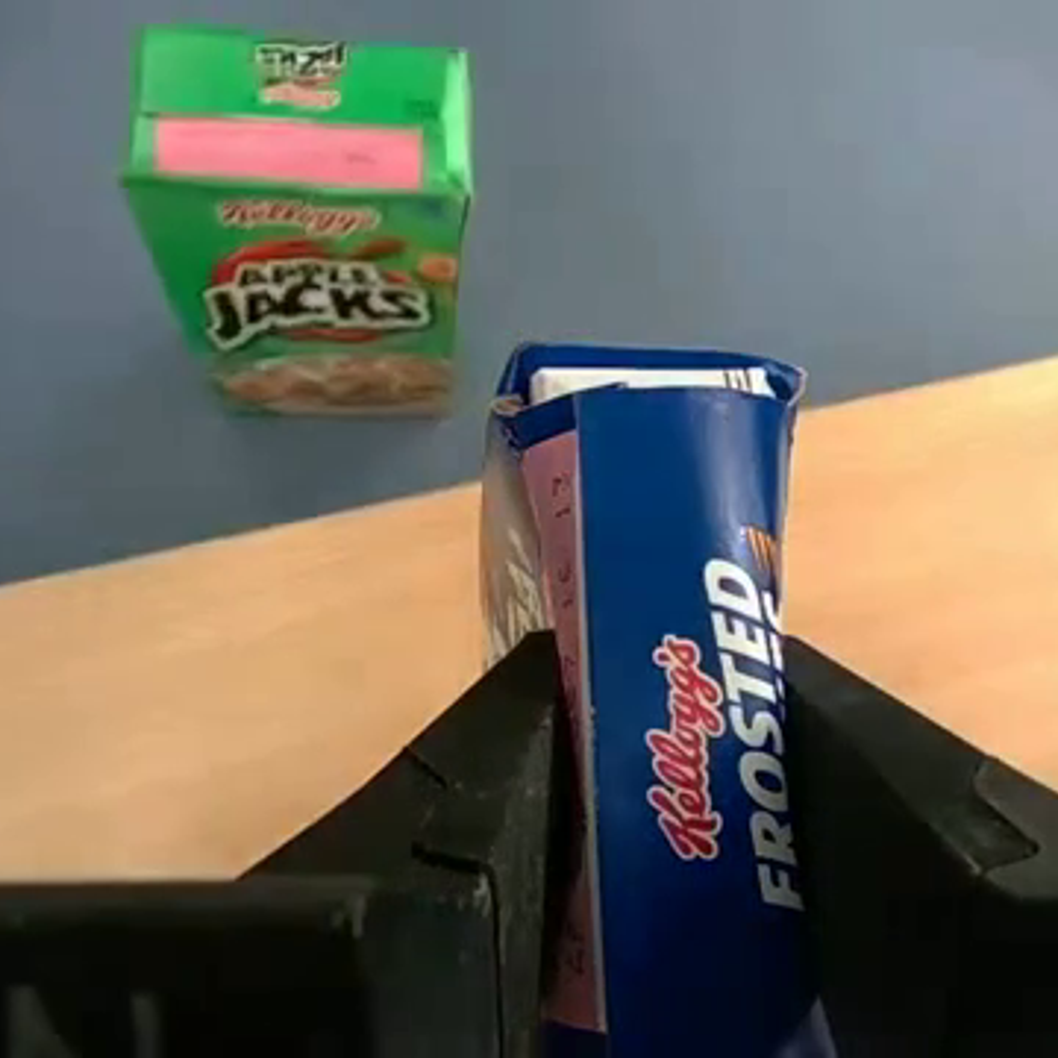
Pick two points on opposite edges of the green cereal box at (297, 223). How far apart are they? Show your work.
True span ≈ 7.0 cm
Edge pixels: (133, 209), (461, 238)
Span in the image = √((461 − 133)² + (238 − 209)²) = 329 px
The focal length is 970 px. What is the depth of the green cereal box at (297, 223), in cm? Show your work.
Depth = focal length × true span / span in the image = 970 × 7.0 / 329 = 20.6 cm
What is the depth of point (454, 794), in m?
0.069
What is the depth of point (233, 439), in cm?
29.8
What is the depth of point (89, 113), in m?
0.325
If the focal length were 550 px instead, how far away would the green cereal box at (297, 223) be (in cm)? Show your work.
Depth = focal length × true span / span in the image = 550 × 7.0 / 329 = 11.7 cm
